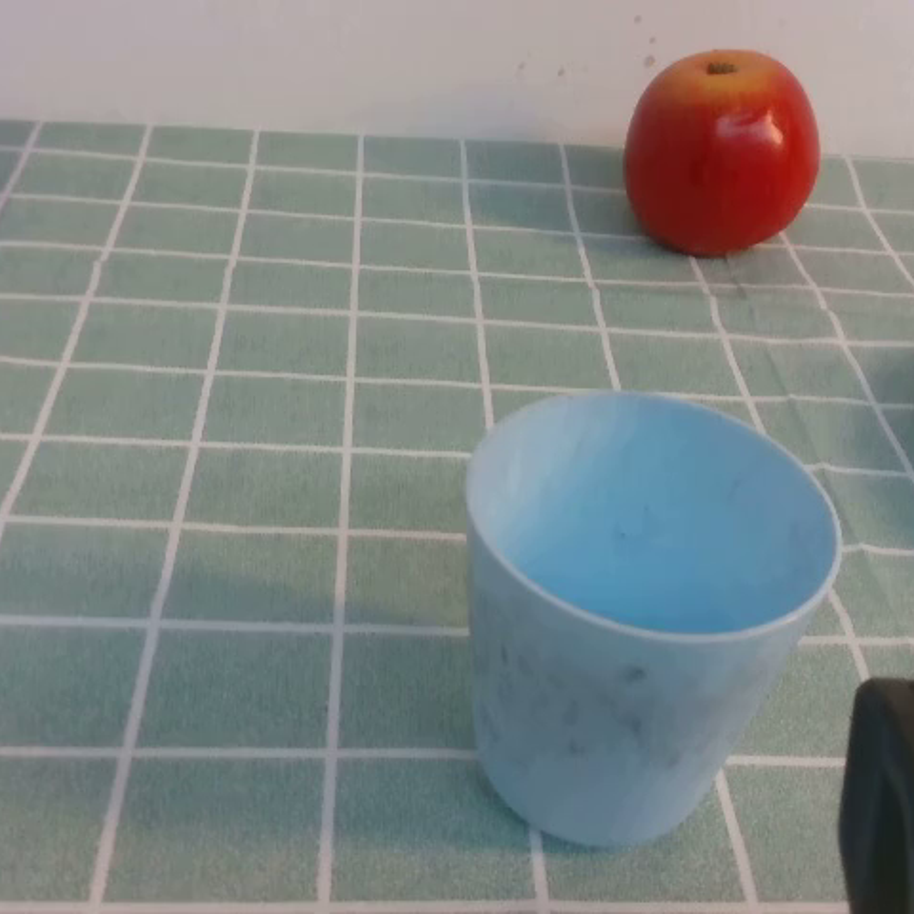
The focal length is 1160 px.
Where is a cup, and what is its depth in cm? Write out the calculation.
Position in the image: (655, 543)
Edge pixels: (649, 397), (661, 833)
Span in pixels = √((661 - 649)² + (833 - 397)²) = 436 px
Real span ≈ 9.9 cm
Distance = focal length × real span / span in pixels = 1160 × 9.9 / 436 = 26.3 cm
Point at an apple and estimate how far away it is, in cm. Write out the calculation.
Position in the image: (722, 134)
Edge pixels: (721, 52), (721, 254)
Span in pixels = 254 - 52 = 202 px
Real span ≈ 8.0 cm
Distance = focal length × real span / span in pixels = 1160 × 8.0 / 202 = 45.9 cm
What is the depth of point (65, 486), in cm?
34.0
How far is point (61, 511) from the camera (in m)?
0.332
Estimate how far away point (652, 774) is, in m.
0.240
